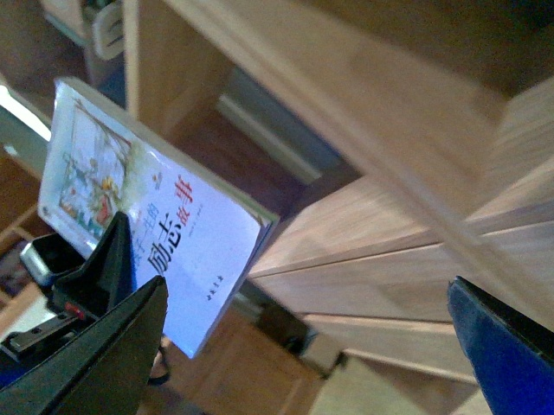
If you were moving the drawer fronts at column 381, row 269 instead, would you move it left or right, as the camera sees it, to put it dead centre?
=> left
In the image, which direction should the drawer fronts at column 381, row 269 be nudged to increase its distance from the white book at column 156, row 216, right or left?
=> right
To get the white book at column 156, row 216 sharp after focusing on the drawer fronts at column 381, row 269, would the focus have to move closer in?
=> yes
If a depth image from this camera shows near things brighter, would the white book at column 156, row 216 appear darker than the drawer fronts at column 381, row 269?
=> no
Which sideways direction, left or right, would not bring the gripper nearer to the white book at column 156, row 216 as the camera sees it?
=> right
